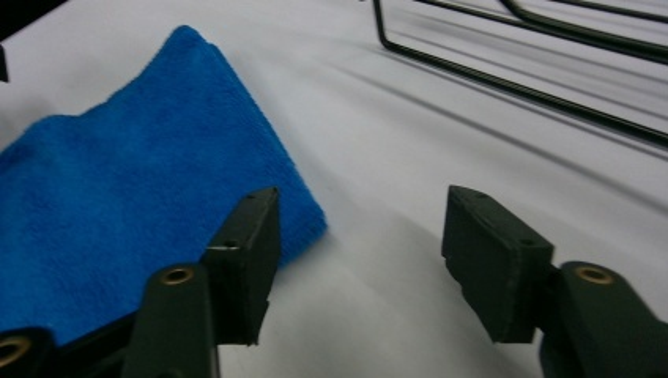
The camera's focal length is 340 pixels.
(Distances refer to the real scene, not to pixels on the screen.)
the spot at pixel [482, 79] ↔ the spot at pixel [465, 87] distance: 0.8 cm
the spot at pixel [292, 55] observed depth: 20.4 cm
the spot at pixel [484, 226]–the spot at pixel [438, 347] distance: 5.2 cm
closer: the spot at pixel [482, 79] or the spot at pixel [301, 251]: The spot at pixel [301, 251]
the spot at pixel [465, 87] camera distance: 16.1 cm
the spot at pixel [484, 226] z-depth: 7.7 cm
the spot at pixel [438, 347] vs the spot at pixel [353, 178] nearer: The spot at pixel [438, 347]
